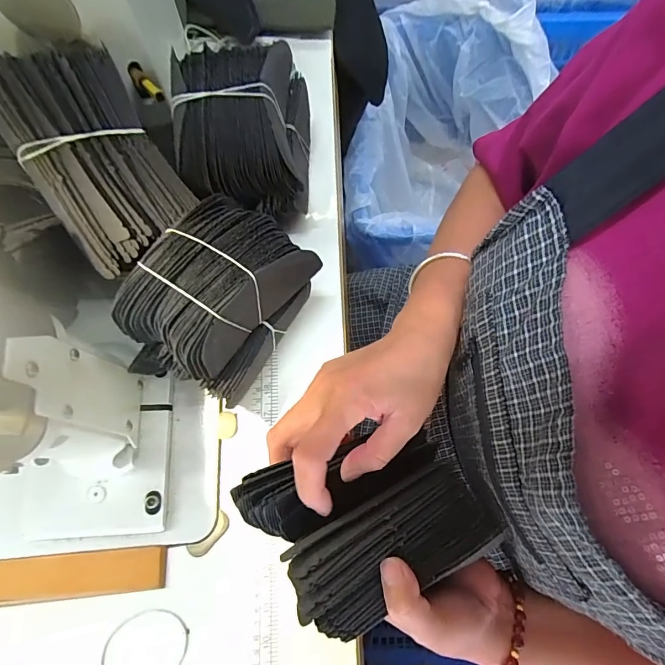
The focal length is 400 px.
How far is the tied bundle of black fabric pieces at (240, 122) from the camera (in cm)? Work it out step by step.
Edges: (282, 41), (282, 224)
True size ≈ 16.1 cm
Apparent size = 224 − 41 = 183 px
Distance = focal length × true size / apparent size = 400 × 16.1 / 183 = 35.2 cm
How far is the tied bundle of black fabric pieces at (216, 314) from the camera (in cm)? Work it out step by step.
Edges: (264, 215), (161, 374)
True size ≈ 15.0 cm
Apparent size = √((264 − 161)² + (374 − 215)²) = 189 px
Distance = focal length × true size / apparent size = 400 × 15.0 / 189 = 31.7 cm
